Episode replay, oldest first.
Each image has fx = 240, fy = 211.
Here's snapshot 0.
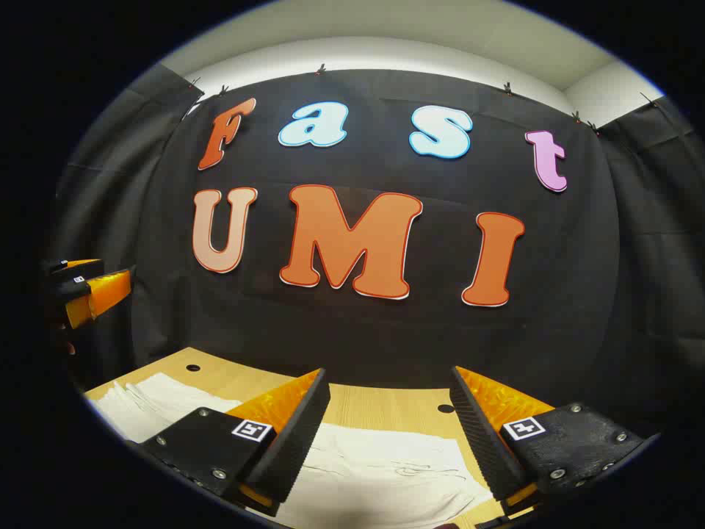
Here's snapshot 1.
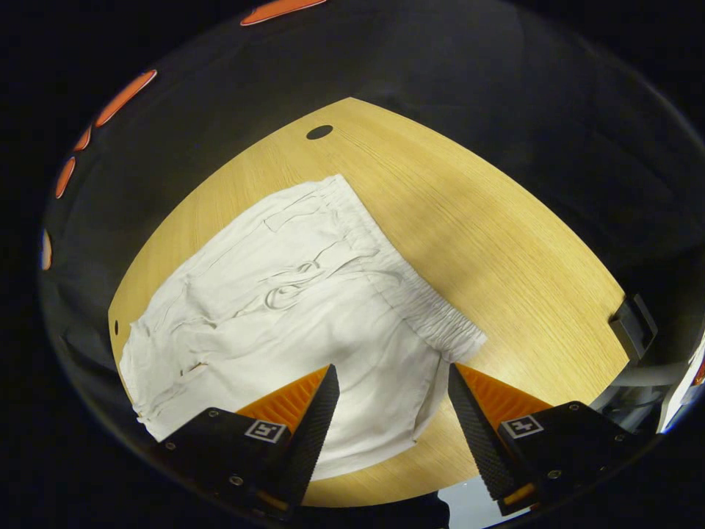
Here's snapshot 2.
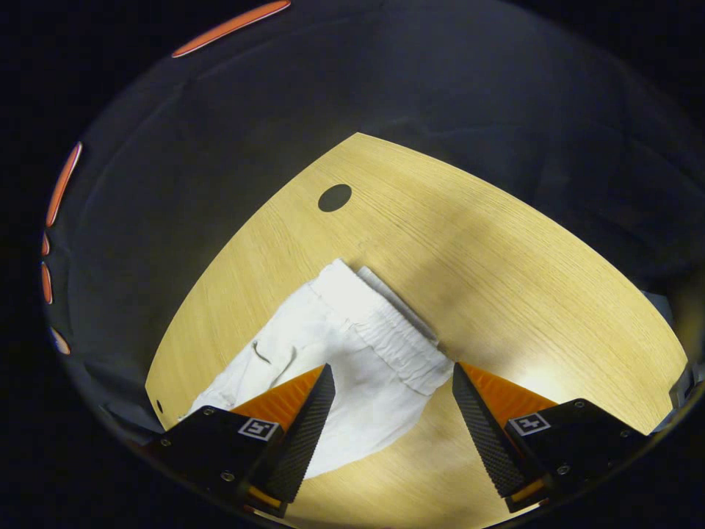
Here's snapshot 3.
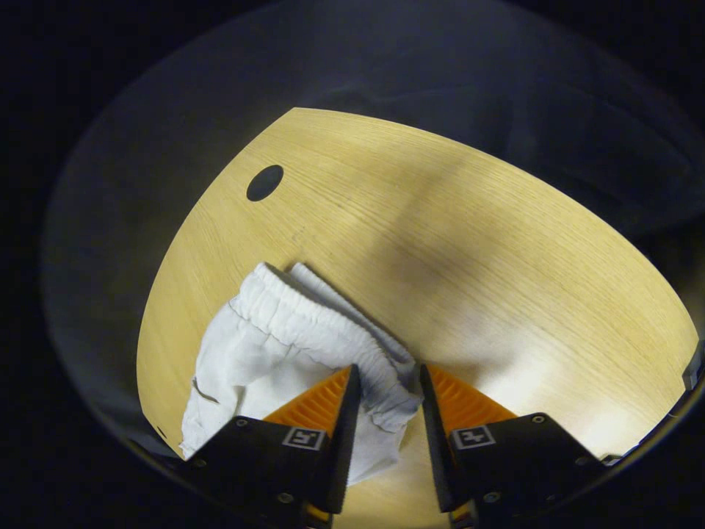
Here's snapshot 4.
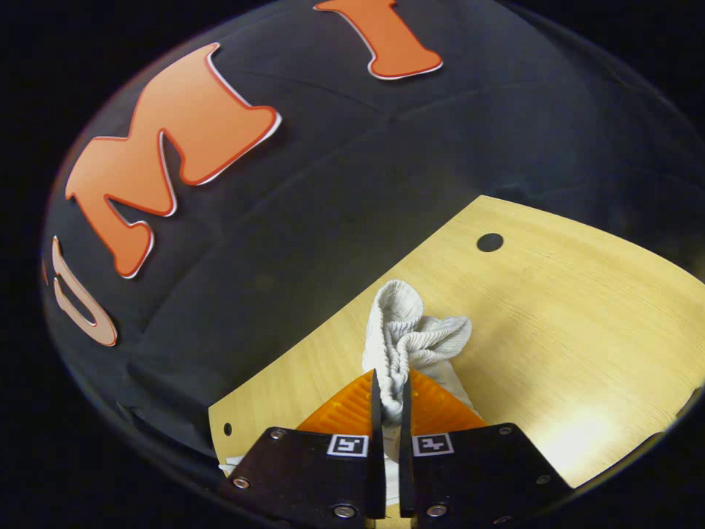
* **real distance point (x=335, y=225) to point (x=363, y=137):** 18.0 centimeters
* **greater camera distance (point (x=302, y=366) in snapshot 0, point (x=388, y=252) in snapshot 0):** point (x=302, y=366) in snapshot 0
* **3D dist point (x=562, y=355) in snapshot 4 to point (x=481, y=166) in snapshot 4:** 47.1 centimeters
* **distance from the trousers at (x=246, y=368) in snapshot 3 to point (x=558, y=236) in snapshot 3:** 24.6 centimeters
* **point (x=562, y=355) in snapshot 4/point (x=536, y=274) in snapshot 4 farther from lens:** point (x=536, y=274) in snapshot 4
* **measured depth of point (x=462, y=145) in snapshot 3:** 17.1 centimeters
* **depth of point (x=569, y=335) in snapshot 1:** 13.9 centimeters
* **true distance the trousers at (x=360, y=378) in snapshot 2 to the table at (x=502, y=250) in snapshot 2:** 18.4 centimeters
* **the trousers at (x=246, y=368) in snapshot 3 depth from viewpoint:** 14.1 centimeters
